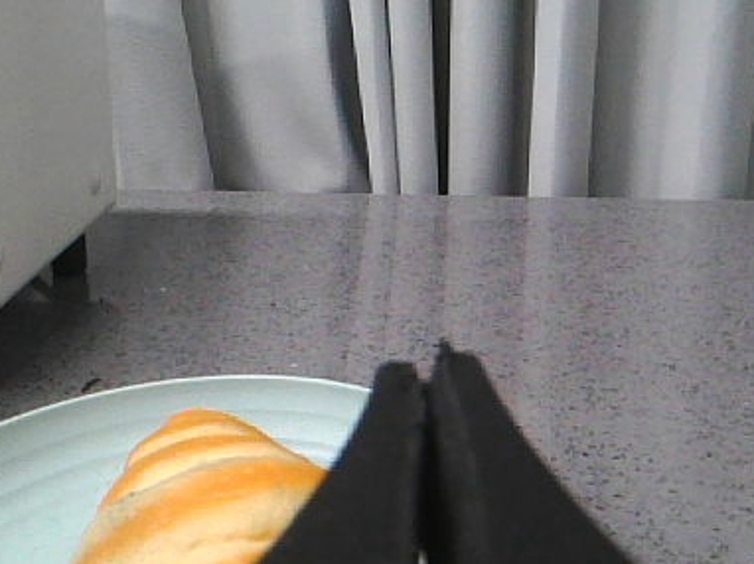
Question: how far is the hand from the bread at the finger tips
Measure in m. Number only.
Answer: 0.15

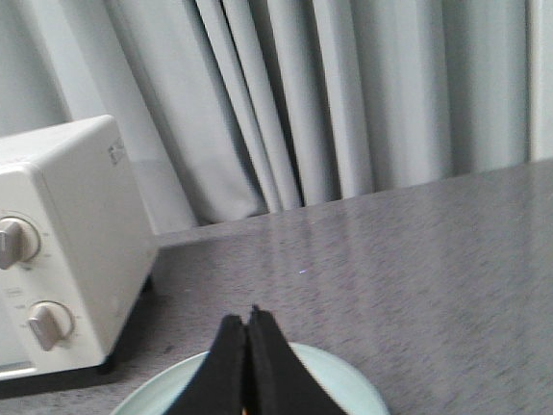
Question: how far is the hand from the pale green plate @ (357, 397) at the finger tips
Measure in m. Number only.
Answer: 0.22

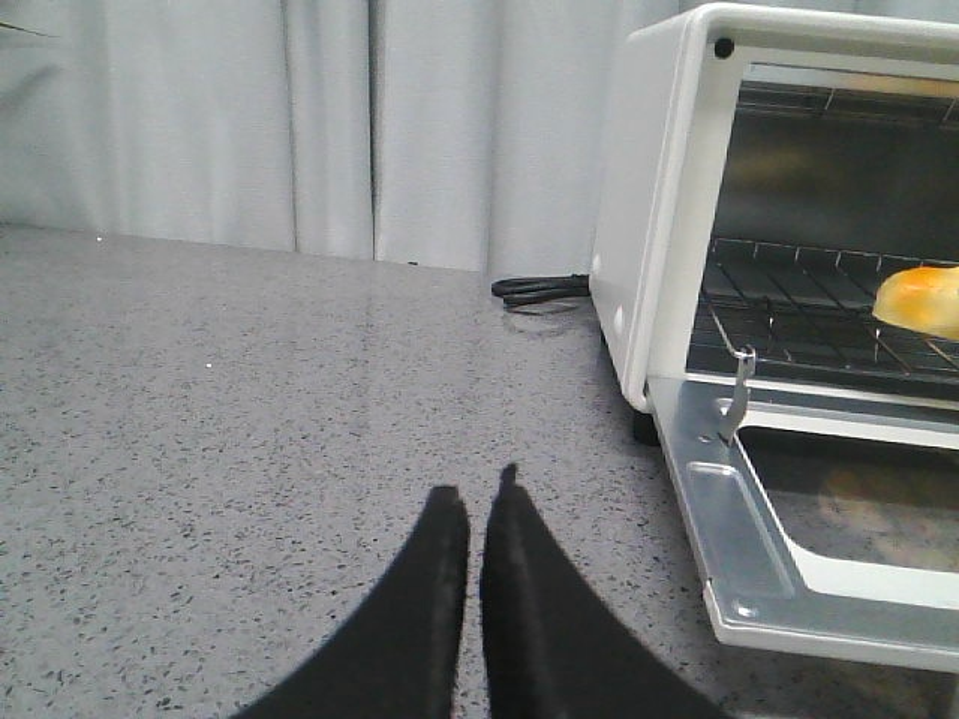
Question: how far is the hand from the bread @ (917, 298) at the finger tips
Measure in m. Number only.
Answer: 0.28

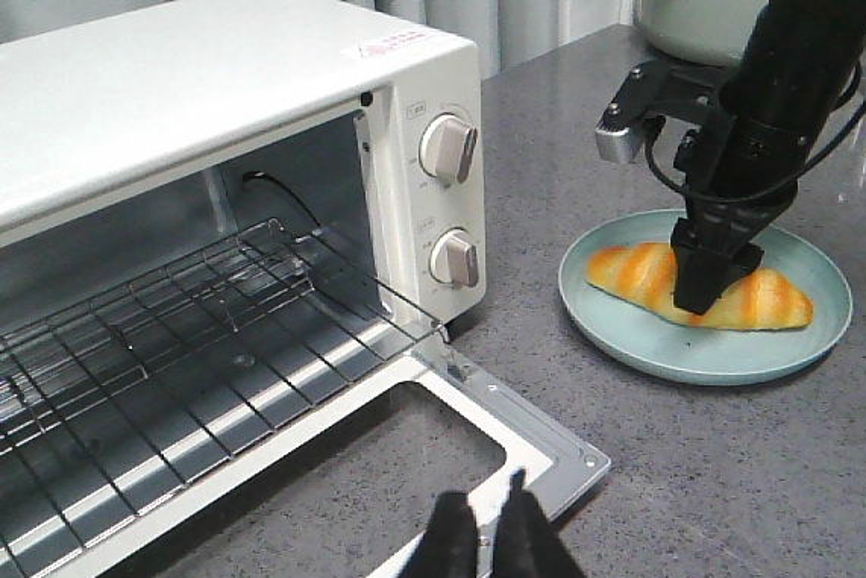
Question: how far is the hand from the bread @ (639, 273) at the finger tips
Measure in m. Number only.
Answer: 0.43

